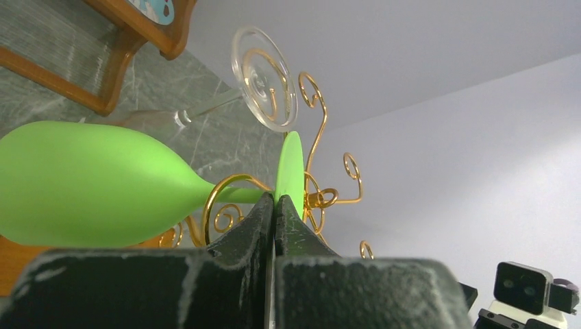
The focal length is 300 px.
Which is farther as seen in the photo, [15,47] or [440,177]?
[440,177]

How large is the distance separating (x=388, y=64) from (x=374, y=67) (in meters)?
0.035

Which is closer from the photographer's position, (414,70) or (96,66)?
(96,66)

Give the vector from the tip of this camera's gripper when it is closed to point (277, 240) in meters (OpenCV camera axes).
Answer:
(0.002, 0.005, -0.060)

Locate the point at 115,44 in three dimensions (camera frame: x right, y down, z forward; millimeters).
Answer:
(-287, -201, 482)

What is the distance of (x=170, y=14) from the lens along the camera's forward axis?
398 mm

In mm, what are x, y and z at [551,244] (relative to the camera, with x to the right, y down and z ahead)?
(563, 168, 630)

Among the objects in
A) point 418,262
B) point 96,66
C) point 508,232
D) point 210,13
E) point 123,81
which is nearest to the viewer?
point 418,262

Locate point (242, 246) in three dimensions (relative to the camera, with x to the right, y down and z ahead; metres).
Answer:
(-0.013, 0.023, 0.084)

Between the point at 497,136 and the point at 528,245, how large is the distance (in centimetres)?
27.1

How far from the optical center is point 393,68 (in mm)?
750

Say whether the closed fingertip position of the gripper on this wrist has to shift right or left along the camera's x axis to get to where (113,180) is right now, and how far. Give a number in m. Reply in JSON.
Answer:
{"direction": "left", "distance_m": 0.086}

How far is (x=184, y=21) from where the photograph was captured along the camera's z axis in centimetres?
40.2

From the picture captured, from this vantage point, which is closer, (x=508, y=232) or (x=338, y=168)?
(x=508, y=232)

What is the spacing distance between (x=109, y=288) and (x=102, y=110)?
0.479 meters

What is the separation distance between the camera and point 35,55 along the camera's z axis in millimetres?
384

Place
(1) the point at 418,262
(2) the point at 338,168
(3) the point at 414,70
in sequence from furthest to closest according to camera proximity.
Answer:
(2) the point at 338,168 > (3) the point at 414,70 > (1) the point at 418,262

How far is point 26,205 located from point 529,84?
0.993 meters

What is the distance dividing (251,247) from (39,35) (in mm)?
494

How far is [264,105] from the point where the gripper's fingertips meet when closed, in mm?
68

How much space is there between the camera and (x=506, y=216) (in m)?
0.682

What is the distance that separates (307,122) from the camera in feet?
3.112

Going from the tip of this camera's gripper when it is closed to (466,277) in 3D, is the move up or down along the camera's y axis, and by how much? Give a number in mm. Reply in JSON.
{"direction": "down", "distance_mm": 240}

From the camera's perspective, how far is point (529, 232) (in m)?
0.653

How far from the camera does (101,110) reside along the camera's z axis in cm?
42.6

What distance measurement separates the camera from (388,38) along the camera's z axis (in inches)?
26.16

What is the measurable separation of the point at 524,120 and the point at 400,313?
0.917 meters
